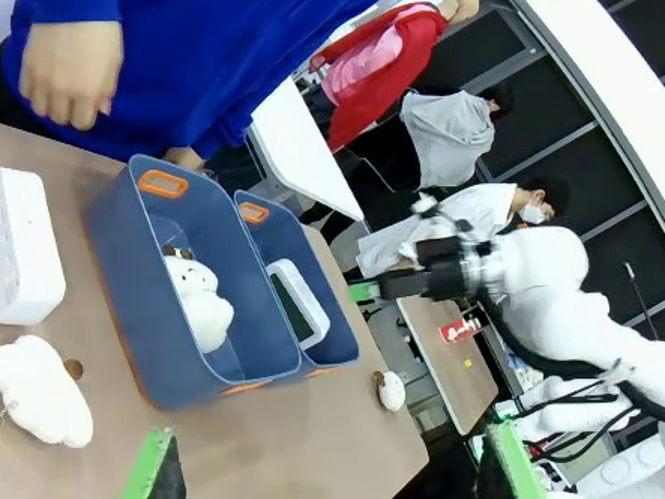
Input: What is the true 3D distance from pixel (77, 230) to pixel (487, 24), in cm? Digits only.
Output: 396.2
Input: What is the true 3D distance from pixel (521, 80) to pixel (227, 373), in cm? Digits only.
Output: 373.0
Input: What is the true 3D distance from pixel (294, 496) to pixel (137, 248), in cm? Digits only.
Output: 36.8
